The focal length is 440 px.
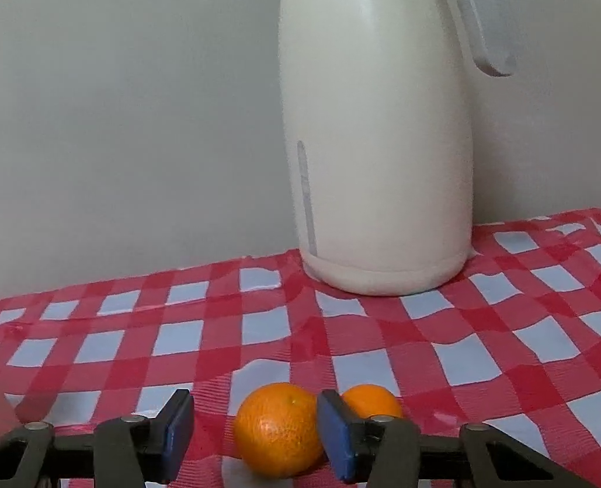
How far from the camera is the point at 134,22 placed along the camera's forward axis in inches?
12.56

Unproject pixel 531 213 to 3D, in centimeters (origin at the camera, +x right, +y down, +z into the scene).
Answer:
(24.1, -3.8, 41.2)

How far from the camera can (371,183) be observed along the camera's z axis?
0.251 metres

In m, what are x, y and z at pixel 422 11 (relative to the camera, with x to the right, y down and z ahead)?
(0.071, -0.131, 0.215)

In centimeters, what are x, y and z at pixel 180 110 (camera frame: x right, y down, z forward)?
(-9.9, -11.6, 35.3)

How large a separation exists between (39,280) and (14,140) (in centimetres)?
14.7

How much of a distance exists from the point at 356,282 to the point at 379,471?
202mm

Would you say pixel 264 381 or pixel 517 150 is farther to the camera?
pixel 517 150

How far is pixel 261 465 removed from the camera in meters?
0.149

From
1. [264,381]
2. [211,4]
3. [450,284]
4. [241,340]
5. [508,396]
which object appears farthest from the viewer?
[211,4]

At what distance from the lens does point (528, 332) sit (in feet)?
0.739

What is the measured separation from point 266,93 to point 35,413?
29.7 centimetres

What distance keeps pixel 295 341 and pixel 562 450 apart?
15.4cm

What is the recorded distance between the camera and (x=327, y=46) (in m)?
0.229

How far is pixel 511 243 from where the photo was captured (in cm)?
33.2

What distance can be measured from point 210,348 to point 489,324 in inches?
6.56

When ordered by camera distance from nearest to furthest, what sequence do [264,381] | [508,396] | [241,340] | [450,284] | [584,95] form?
[508,396], [264,381], [241,340], [450,284], [584,95]

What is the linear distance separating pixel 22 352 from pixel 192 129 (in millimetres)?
227

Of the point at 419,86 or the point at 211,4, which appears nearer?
the point at 419,86

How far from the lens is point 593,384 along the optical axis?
0.179 m

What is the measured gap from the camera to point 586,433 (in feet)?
0.502

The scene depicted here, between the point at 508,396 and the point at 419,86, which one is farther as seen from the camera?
the point at 419,86

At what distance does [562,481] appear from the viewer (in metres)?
0.064
